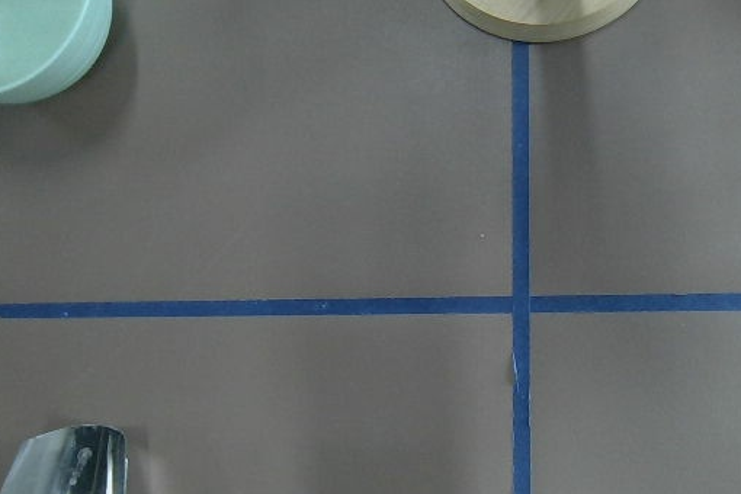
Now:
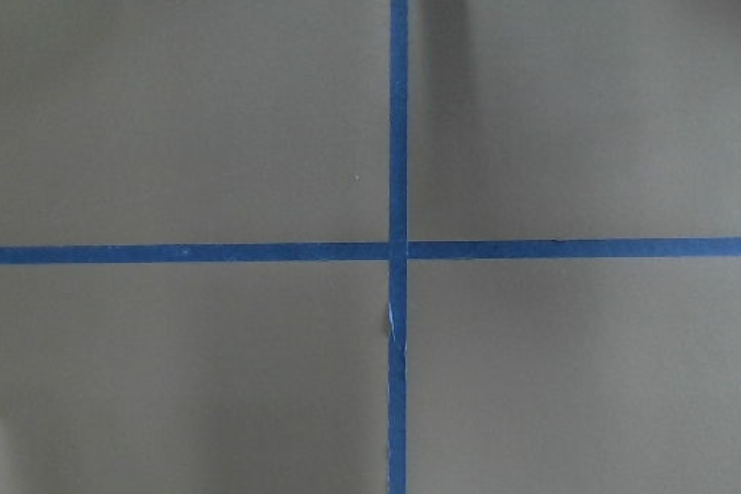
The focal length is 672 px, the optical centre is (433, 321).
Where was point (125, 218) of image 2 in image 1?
[270, 275]
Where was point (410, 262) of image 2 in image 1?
[533, 315]
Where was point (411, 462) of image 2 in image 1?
out of view
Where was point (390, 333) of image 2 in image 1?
[514, 382]
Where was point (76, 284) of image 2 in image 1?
[226, 334]
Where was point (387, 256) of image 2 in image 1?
[511, 309]
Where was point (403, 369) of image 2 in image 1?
[526, 417]
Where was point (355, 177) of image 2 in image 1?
[480, 236]
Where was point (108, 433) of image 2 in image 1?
[255, 471]
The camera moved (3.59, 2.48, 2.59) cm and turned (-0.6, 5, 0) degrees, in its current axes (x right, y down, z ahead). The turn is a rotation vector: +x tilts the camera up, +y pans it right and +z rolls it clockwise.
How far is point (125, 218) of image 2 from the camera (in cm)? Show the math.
In image 1: (270, 275)
Lens distortion: small
Without the rotation = (270, 275) rotated by (0.6, -5, 0) degrees = (206, 267)
Shift in x = 206 - 125 = 81 px
Pixels from centre = 206 - 433 = -227 px
Depth = (focal length · move right - pixels from centre · move ahead) / shift = (672 · 3.59 - (-227) · 2.59) / 81 = (2412.48 - (-587.93)) / 81 = 3000.41 / 81 = 37.0 cm
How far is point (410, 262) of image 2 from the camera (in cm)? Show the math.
In image 1: (533, 315)
Lens distortion: small
Without the rotation = (533, 315) rotated by (0.6, -5, 0) degrees = (474, 308)
Shift in x = 474 - 410 = 64 px
Pixels from centre = 474 - 433 = 41 px
Depth = (focal length · move right - pixels from centre · move ahead) / shift = (672 · 3.59 - 41 · 2.59) / 64 = (2412.48 - 106.19) / 64 = 2306.29 / 64 = 36.0 cm
